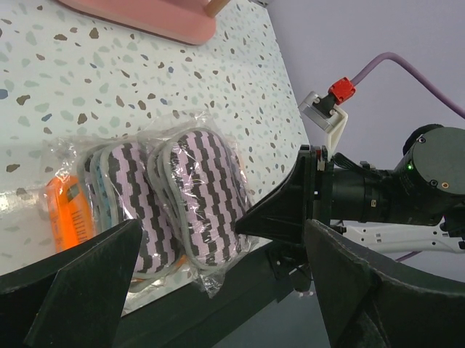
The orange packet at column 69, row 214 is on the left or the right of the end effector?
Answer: left
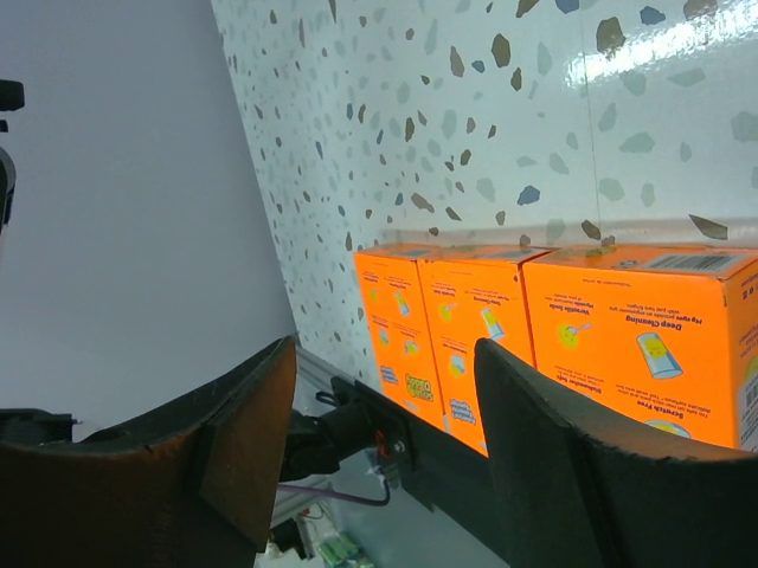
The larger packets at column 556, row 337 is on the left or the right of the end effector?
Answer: right
